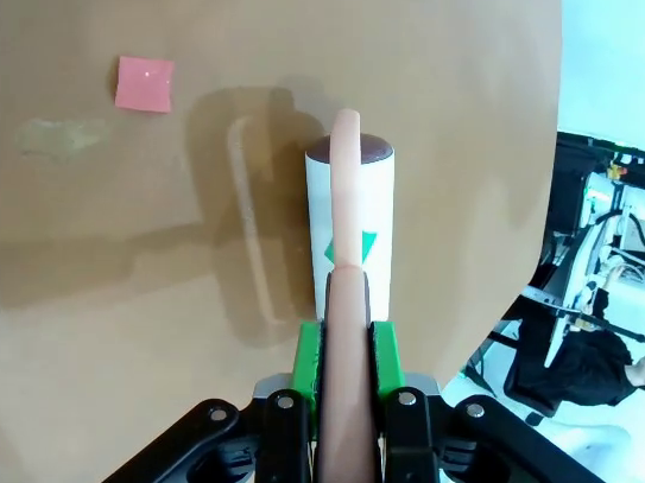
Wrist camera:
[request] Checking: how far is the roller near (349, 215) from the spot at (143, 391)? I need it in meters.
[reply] 0.122 m.
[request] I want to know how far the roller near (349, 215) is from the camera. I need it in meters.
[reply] 0.155 m.
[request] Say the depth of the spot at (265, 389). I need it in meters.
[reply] 0.115 m.
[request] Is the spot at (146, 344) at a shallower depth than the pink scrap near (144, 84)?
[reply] Nope.
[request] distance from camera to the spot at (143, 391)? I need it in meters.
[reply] 0.177 m.
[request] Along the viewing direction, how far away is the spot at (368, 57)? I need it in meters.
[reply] 0.223 m.
